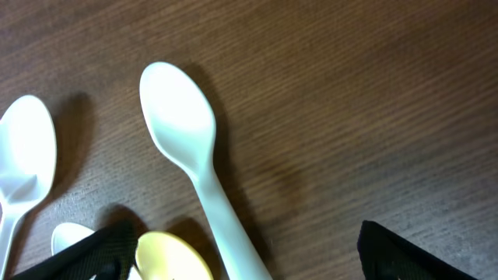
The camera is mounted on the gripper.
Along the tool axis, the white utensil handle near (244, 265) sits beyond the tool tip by 1.4 centimetres.
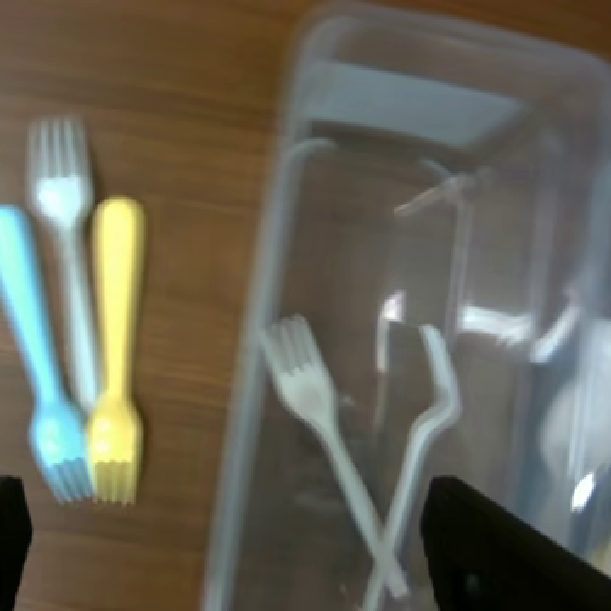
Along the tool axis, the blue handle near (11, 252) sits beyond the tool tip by 19.8 centimetres.
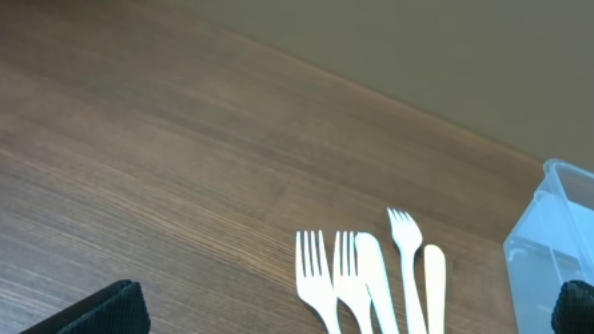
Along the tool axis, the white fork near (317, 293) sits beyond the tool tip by 15.7 centimetres.
